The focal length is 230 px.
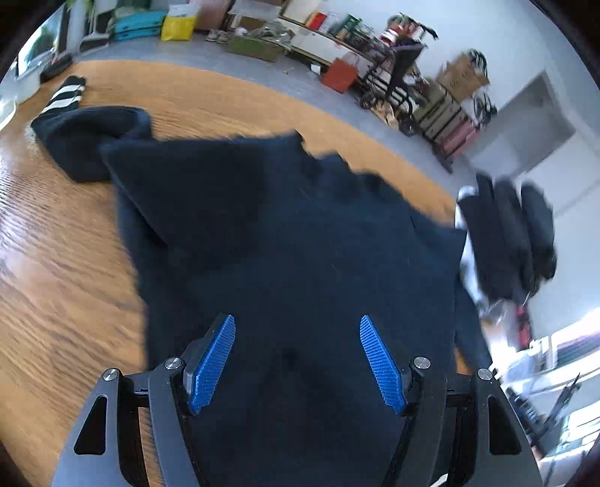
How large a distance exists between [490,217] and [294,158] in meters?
0.311

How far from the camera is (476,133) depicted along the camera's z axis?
1.724 m

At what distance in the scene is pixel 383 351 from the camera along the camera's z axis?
0.083 m

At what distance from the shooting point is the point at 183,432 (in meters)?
0.041

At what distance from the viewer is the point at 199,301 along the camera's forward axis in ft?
0.488

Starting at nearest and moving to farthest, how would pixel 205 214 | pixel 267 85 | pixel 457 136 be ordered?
pixel 205 214, pixel 267 85, pixel 457 136

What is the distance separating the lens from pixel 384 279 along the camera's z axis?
0.222 meters

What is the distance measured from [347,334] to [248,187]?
0.508 feet

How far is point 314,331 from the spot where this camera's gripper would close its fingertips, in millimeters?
52

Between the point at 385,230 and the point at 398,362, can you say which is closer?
the point at 398,362

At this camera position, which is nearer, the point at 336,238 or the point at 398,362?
the point at 398,362

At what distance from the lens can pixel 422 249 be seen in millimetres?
261

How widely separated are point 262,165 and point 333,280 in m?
0.130

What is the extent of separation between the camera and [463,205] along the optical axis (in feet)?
1.037

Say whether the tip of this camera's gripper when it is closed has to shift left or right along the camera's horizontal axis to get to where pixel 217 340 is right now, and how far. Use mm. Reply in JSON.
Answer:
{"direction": "left", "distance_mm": 34}

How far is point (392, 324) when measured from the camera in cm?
20.5

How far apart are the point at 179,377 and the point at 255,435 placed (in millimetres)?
99

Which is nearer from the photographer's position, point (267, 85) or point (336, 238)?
point (336, 238)

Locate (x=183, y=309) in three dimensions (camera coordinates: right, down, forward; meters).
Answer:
(-0.079, 0.038, 0.141)

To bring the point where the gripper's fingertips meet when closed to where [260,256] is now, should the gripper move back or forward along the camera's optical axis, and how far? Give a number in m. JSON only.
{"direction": "forward", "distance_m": 0.052}

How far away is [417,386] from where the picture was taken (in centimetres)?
6.2

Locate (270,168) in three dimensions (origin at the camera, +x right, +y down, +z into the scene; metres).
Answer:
(-0.028, -0.086, 0.216)

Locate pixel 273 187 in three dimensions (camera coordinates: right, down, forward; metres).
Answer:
(-0.023, -0.063, 0.211)

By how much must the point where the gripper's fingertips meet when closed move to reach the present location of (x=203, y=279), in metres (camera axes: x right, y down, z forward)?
(-0.069, -0.016, 0.026)

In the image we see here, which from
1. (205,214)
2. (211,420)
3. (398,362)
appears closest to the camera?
(398,362)

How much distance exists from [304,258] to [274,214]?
48mm

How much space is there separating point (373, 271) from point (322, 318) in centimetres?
7.7
